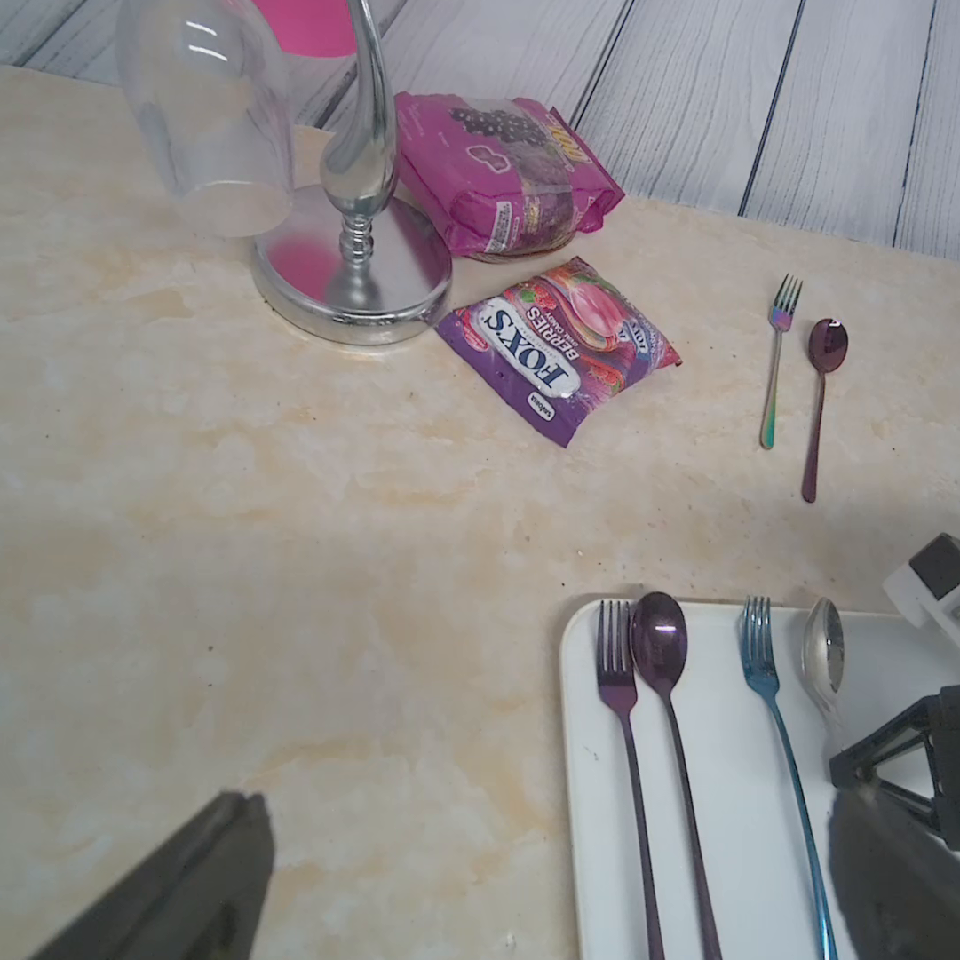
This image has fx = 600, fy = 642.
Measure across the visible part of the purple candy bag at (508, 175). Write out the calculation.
Physical span: about 13.0 cm
Edges: (507, 256), (510, 101)
Span in pixels = sqrt((510 - 507)^2 + (256 - 101)^2) = 155 px
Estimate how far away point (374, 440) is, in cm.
38.2
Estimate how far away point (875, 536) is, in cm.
46.5
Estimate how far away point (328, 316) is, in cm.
40.1
